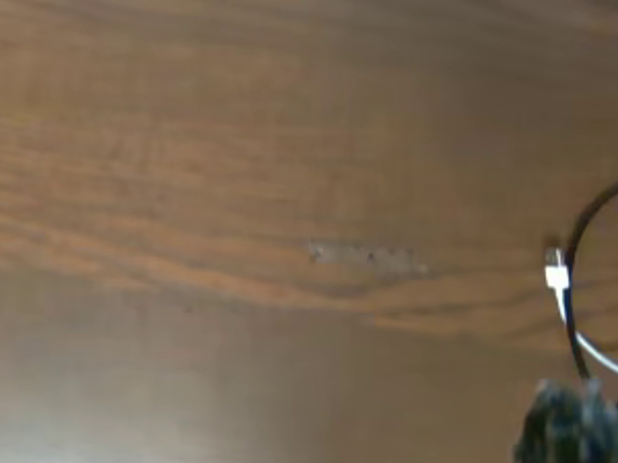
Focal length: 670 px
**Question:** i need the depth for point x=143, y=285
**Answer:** 465 mm

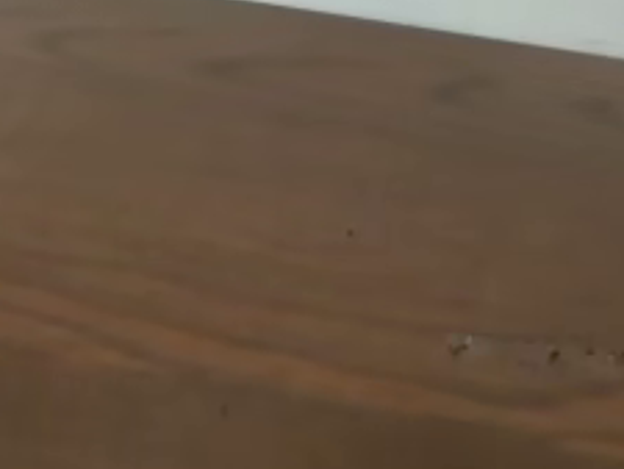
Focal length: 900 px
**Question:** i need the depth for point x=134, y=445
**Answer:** 307 mm

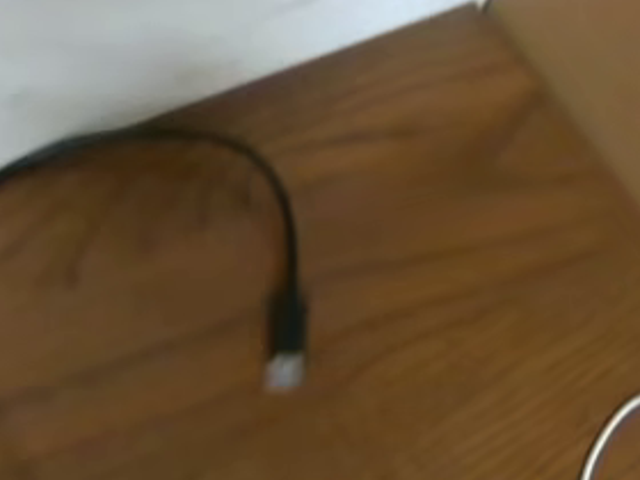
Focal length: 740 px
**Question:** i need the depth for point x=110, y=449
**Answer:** 290 mm

